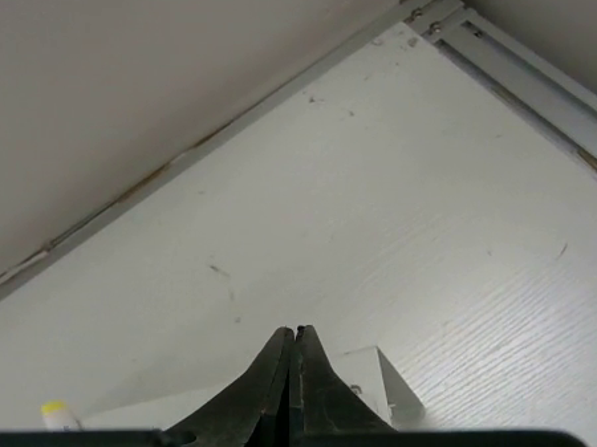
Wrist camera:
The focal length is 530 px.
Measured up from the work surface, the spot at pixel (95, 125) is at 6.5 centimetres.
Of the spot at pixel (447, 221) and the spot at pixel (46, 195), the spot at pixel (447, 221) is lower.
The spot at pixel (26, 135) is 9.4 centimetres above the work surface.
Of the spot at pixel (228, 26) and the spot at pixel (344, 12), the spot at pixel (228, 26) is higher.
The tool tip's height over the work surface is 20.1 centimetres.
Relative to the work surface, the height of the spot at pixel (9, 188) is 6.4 centimetres.
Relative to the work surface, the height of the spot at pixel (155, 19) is 11.0 centimetres.
